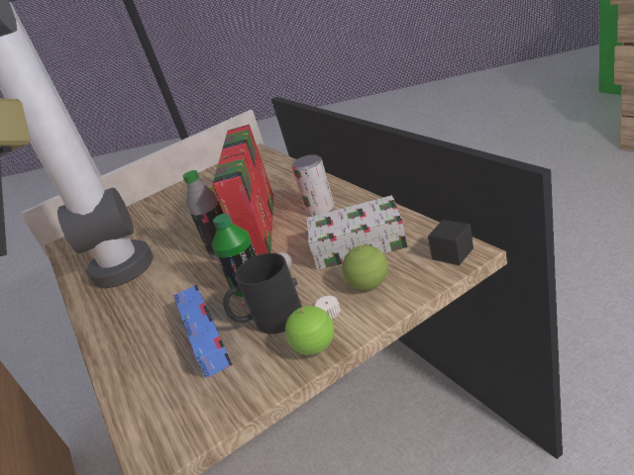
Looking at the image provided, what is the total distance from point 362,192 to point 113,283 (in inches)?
22.74

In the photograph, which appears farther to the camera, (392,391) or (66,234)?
(392,391)

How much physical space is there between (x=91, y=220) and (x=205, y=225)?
23.3 centimetres

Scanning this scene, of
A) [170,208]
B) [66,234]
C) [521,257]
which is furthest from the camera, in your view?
[170,208]

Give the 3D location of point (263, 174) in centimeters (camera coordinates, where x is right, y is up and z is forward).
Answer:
(-12.5, 14.6, 125.0)

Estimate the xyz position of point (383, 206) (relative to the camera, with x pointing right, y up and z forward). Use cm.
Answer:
(12.6, 5.9, 101.7)

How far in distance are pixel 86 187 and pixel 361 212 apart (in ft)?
1.810

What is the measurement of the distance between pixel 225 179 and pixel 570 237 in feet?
4.716

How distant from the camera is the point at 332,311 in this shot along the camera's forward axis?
34.55 inches

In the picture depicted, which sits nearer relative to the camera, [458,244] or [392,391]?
[458,244]

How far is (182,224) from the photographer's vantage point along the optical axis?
1.334 m

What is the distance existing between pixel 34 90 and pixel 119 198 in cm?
27.2

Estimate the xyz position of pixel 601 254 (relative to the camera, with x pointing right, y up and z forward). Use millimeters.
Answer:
(959, -58, 1817)

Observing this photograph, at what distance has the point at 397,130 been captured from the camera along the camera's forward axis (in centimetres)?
119.8

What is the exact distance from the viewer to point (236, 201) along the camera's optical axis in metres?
1.012

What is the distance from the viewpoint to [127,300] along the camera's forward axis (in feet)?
3.608

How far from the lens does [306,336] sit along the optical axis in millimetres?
784

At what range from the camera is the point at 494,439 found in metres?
1.349

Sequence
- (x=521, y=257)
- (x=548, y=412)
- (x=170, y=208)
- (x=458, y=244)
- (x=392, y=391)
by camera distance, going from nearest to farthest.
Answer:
1. (x=458, y=244)
2. (x=521, y=257)
3. (x=548, y=412)
4. (x=170, y=208)
5. (x=392, y=391)

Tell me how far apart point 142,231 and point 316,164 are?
0.517 metres

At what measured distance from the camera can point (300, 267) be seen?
1.034 meters

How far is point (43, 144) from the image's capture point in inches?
40.42

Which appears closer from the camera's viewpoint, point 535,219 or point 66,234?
point 535,219
